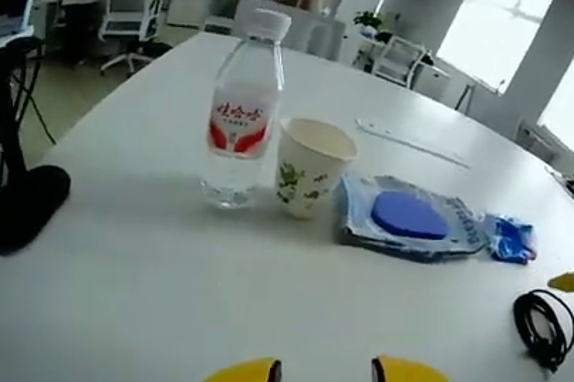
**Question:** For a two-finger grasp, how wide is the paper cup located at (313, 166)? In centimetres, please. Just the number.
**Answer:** 5.9

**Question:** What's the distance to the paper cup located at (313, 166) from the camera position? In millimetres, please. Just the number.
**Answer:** 247

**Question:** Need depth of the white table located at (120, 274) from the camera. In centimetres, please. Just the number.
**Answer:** 18.1

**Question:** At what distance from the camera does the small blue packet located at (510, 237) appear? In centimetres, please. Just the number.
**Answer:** 42.4

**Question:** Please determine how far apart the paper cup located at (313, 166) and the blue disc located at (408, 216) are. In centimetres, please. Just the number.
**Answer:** 14.7

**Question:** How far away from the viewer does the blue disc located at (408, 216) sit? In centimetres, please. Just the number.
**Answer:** 34.2

